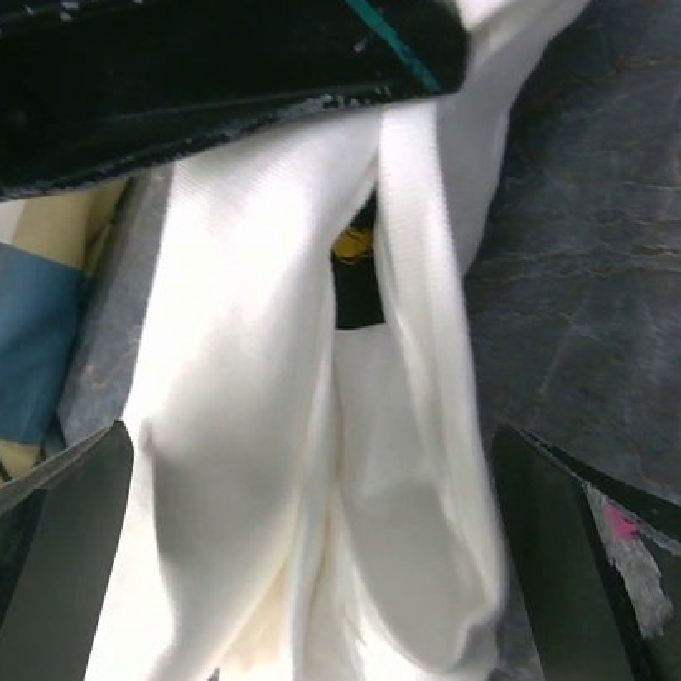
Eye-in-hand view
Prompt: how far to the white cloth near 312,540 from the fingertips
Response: About 2.3 cm

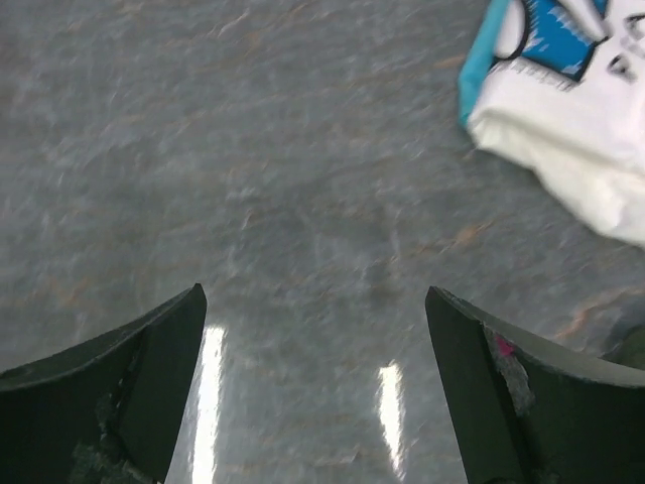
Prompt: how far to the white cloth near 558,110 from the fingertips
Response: About 26.1 cm

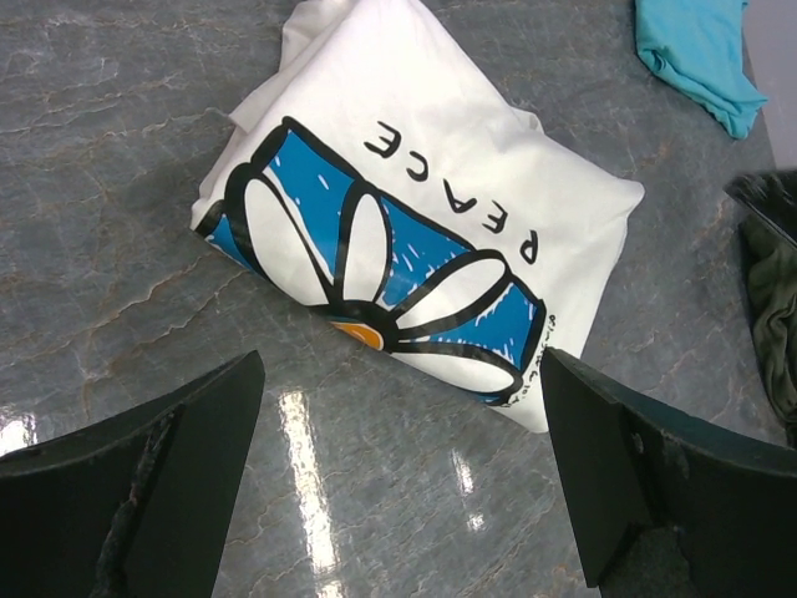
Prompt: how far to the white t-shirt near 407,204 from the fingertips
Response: About 15.4 cm

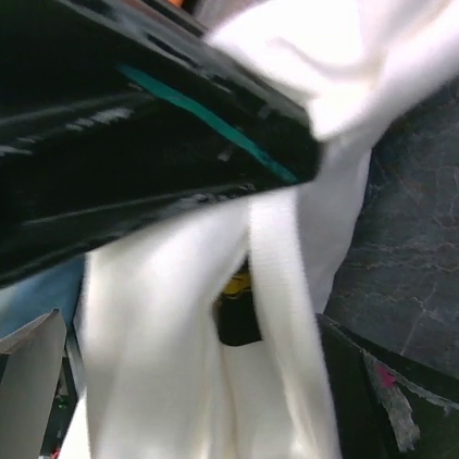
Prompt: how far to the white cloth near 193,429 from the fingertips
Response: About 4.4 cm

